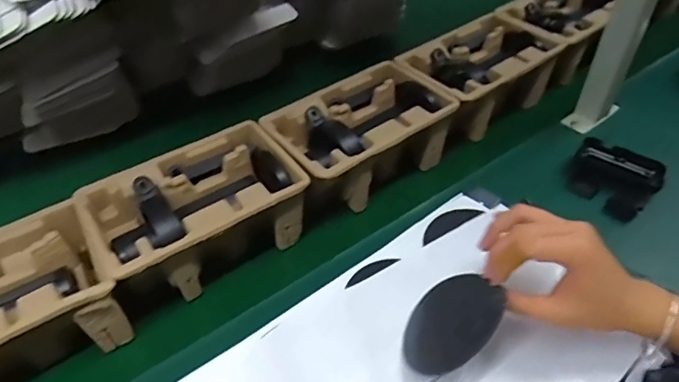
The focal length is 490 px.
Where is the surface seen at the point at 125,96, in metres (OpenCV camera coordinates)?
(-0.332, -0.147, 0.765)

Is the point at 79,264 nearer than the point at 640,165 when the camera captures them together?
Yes

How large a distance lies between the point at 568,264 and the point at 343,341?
0.611 feet

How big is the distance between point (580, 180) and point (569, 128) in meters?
0.122

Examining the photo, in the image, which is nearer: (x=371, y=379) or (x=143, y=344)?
(x=371, y=379)

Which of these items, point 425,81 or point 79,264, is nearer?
point 79,264

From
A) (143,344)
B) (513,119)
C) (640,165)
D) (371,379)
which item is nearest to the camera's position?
(371,379)

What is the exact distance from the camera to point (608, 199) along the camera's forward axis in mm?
622

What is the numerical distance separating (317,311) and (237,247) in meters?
0.188

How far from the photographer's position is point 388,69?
68.9 cm

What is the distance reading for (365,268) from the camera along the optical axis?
18.48 inches

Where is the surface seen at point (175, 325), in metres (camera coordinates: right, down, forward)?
(-0.196, 0.161, 0.589)

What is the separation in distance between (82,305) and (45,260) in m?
0.089

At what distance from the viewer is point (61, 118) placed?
748mm

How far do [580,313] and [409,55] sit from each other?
0.454 meters

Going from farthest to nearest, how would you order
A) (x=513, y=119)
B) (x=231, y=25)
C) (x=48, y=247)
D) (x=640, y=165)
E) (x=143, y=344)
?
(x=231, y=25) > (x=513, y=119) > (x=640, y=165) > (x=143, y=344) > (x=48, y=247)

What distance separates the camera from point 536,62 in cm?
70.7

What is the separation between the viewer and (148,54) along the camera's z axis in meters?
0.809

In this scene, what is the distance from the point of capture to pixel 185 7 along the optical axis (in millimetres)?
794

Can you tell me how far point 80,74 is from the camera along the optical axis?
741 mm

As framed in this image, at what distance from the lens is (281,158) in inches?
22.67

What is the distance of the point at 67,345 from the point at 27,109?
382 millimetres

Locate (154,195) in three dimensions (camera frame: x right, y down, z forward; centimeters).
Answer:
(-20.7, 0.6, 55.3)
